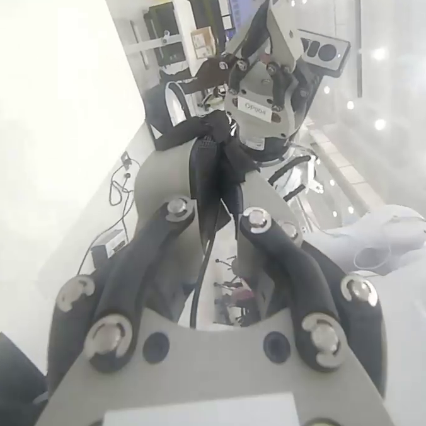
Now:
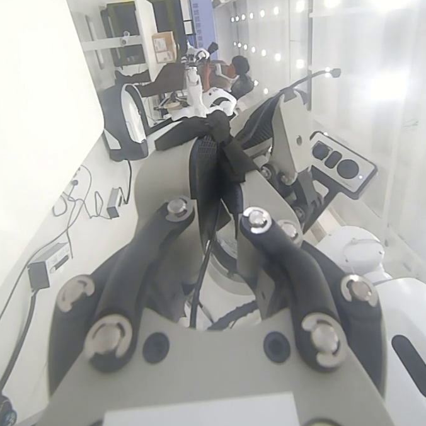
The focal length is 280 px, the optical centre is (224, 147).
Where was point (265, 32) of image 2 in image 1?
[308, 18]
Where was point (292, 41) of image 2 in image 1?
[338, 24]
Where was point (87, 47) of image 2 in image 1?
[132, 50]
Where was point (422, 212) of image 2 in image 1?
out of view
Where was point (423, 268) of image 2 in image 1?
out of view
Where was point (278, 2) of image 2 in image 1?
out of view
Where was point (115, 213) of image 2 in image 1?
hidden
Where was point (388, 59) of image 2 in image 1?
out of view
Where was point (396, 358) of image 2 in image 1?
out of view
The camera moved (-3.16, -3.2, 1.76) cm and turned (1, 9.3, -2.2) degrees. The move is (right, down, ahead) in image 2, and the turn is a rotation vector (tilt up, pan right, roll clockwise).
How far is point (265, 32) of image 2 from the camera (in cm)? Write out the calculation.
Same point in image 1: (308, 18)
Lens distortion: small
Without the rotation = (308, 18) rotated by (-1, -9.3, 2.2) degrees = (264, 31)
Disparity in x = 264 - 265 = -1 px, too small to triangulate
Depth by eye: about 678.9 cm
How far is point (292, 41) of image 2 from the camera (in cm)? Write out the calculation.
Same point in image 1: (338, 24)
Lens distortion: small
Without the rotation = (338, 24) rotated by (-1, -9.3, 2.2) degrees = (291, 39)
Disparity in y = 39 - 41 = -2 px, too small to triangulate
Depth by eye: about 642.7 cm
